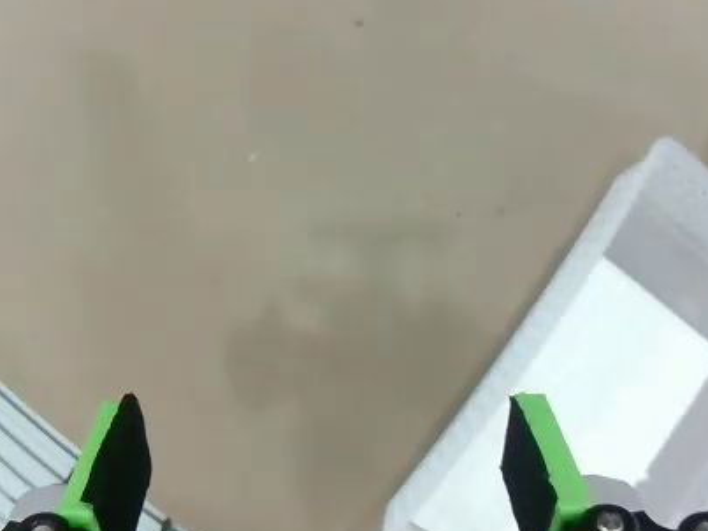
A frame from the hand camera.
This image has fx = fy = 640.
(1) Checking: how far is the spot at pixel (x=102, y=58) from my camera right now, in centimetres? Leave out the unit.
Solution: 39.7
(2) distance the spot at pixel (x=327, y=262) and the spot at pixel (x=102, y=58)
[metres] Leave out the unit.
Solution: 0.209
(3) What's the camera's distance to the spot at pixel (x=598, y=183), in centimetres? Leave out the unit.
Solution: 39.9
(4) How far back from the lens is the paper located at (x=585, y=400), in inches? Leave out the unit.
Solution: 15.6
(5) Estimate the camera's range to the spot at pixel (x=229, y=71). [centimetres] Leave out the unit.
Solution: 39.7
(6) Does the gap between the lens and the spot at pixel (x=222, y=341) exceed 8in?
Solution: Yes.
